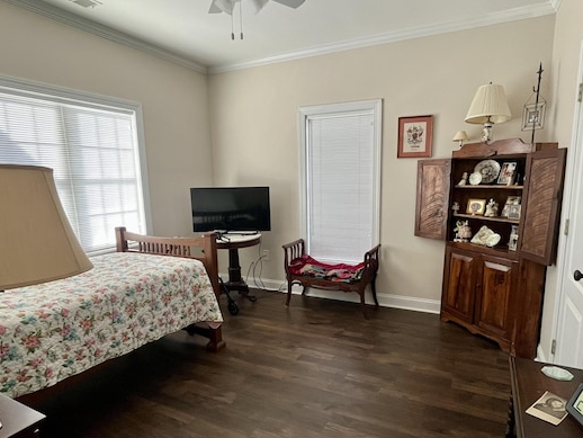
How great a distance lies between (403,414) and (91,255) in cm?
297

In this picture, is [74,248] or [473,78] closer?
[74,248]

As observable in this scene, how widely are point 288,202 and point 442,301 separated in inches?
80.4

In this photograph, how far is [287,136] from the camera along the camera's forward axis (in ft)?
13.3

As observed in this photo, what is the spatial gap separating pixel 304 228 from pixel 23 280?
11.3 ft

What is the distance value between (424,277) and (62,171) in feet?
11.7

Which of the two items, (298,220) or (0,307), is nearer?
(0,307)

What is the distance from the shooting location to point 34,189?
76 cm

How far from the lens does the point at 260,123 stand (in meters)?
4.21

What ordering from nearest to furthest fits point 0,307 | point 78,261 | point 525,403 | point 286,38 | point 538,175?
point 78,261 < point 525,403 < point 0,307 < point 538,175 < point 286,38

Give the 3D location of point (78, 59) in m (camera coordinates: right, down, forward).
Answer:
(-1.86, -1.39, 3.15)

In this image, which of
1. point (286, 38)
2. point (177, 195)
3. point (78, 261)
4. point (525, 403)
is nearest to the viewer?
point (78, 261)

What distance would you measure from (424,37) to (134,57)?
2889 millimetres

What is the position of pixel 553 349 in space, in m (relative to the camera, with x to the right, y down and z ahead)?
(1.71, 0.85, 2.07)

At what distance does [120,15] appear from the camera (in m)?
3.10

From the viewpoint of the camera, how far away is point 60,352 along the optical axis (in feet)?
5.94

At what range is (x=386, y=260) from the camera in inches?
143

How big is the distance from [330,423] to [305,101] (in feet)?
10.5

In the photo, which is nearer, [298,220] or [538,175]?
[538,175]

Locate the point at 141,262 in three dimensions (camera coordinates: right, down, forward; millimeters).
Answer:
(-1195, 358, 2751)

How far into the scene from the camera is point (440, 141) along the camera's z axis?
3.27 meters

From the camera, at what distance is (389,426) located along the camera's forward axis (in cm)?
183

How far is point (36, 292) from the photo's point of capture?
2028 millimetres
